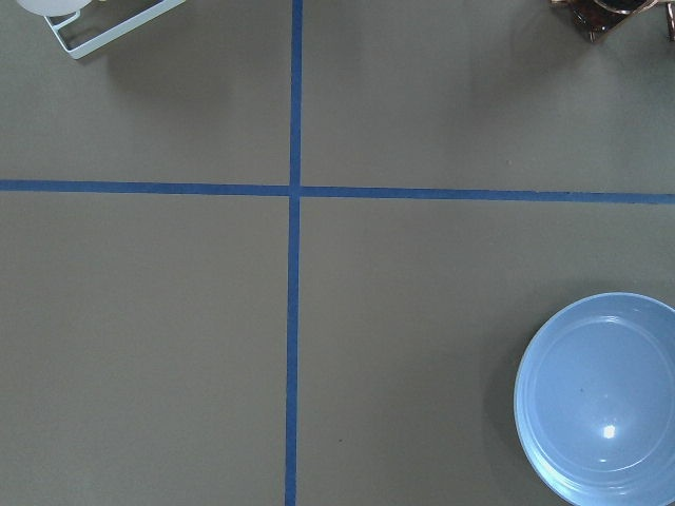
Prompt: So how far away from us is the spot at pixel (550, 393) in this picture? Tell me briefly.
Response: Around 0.460 m.

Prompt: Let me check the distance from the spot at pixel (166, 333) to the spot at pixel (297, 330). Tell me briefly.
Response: roughly 0.118 m

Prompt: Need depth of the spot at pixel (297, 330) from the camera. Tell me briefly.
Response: About 0.450 m from the camera.

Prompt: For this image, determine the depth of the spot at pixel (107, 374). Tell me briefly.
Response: 0.436 m, roughly.

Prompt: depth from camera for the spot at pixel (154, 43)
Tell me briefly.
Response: The camera is 0.460 m from the spot at pixel (154, 43).

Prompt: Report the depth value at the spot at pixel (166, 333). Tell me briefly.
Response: Somewhere near 0.442 m.

